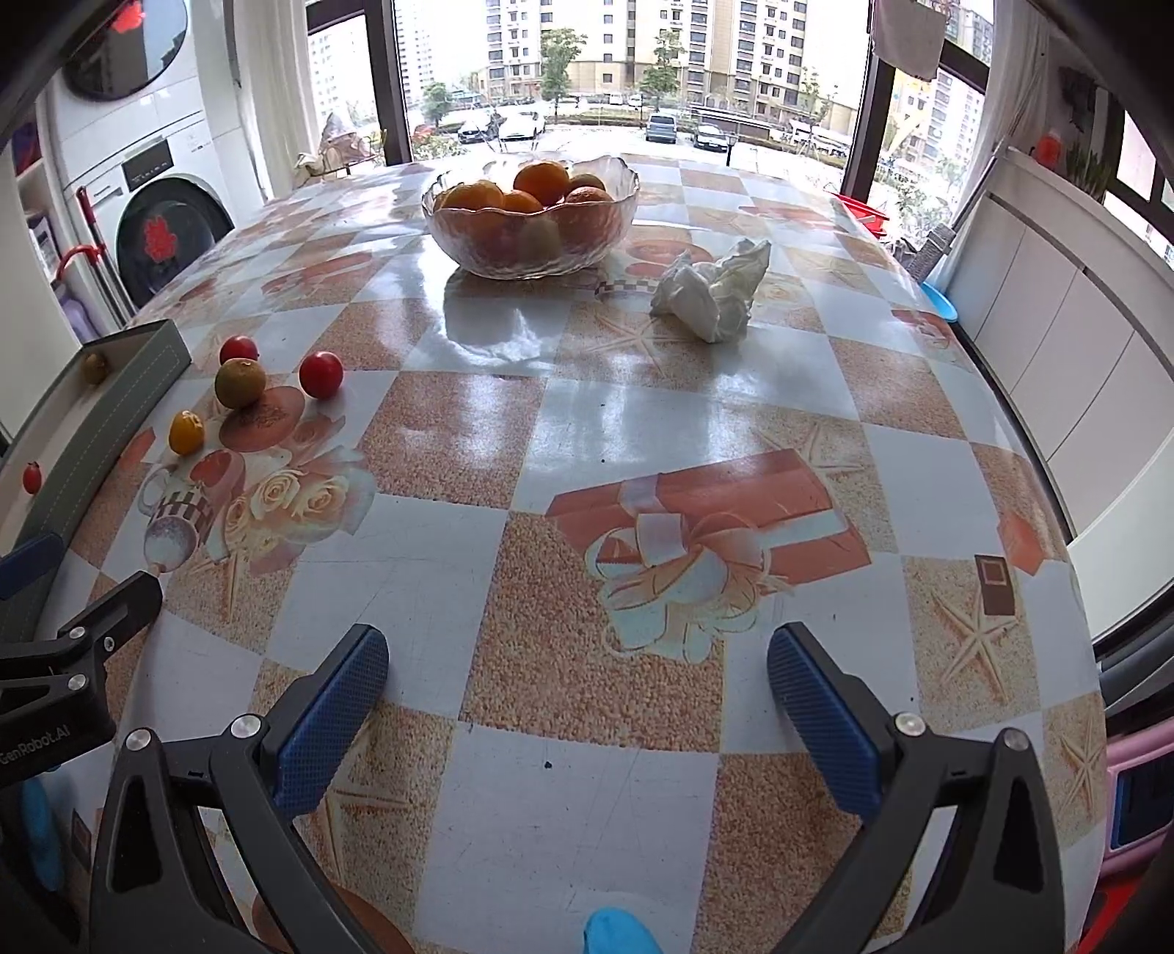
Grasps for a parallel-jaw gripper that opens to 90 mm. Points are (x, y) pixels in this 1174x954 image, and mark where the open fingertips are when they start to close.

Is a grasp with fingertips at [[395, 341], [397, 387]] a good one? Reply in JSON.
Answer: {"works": false, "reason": "misses"}

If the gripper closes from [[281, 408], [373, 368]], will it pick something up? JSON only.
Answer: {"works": true}

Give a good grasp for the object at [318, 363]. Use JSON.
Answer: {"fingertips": [[287, 394], [368, 376]]}

